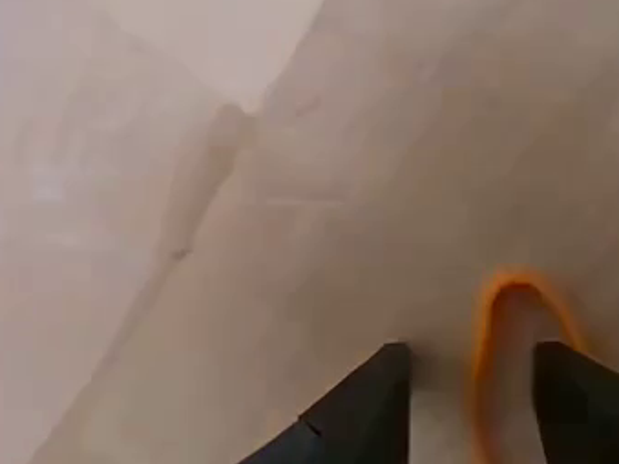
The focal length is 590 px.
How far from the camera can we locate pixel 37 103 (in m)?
0.11

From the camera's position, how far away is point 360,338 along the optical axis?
0.11 meters

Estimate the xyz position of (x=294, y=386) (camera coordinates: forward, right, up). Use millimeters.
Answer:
(111, -2, -29)

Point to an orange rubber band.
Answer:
(508, 333)

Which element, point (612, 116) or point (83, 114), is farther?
point (83, 114)

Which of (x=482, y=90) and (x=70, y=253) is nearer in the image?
(x=482, y=90)

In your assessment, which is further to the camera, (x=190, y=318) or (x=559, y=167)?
(x=190, y=318)

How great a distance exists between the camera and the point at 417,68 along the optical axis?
95mm

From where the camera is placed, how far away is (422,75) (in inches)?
3.73

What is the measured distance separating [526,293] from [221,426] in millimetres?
63

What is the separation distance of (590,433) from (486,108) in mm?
52

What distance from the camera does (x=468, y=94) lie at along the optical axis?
94 mm

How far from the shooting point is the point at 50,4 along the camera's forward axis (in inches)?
4.23

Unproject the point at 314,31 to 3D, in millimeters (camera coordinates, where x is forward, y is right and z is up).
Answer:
(98, 1, 32)

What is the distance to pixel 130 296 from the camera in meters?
0.12

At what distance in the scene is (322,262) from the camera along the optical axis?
0.10 m
